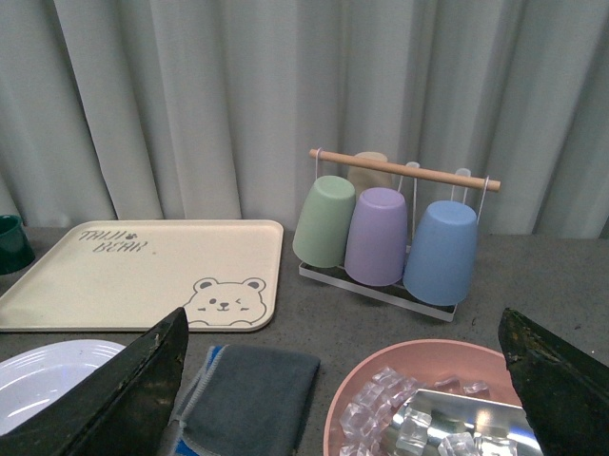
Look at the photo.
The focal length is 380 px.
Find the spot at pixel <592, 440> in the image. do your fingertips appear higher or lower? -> higher
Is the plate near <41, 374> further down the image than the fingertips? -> yes
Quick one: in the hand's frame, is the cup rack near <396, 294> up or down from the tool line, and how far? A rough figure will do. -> down: 26cm
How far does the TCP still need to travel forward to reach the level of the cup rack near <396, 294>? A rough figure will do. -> 32cm
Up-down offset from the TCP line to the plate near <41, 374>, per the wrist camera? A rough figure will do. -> down: 26cm
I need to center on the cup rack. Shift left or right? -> right
